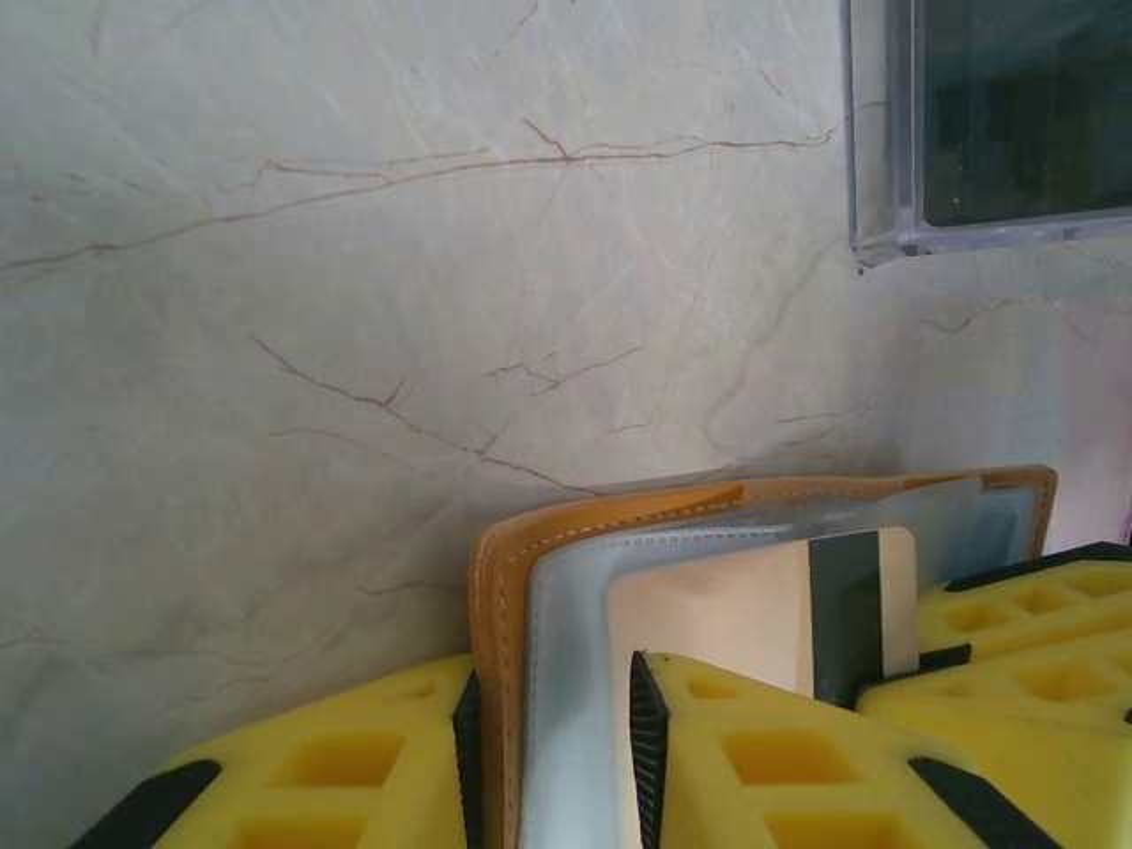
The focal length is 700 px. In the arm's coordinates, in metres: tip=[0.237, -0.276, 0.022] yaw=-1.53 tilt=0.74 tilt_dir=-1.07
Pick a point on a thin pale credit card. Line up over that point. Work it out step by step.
Thin pale credit card: at (763, 612)
Going straight down, the gripper lands at: (561, 689)
Error right in the image ≈ 0.039 m
Error up in the image ≈ 0.001 m
Image right, in the arm's axes = (cos(yaw), sin(yaw)) = (cos(-1.53), sin(-1.53)) = (0.041, -0.999)
Image up, in the arm's axes = (-sin(yaw), cos(yaw)) = (0.999, 0.041)
Move = error right × image right + error up × image up = 0.039 × (0.041, -0.999) + 0.001 × (0.999, 0.041) = (0.003, -0.039) m
Target = tip + move = (0.237, -0.276) + (0.003, -0.039) = (0.240, -0.315) m
Distance to move = √(0.003² + (-0.039)²) = 0.039 m
Lined up to begin with (within 0.02 m)? 0.039 ≥ 0.02, so no
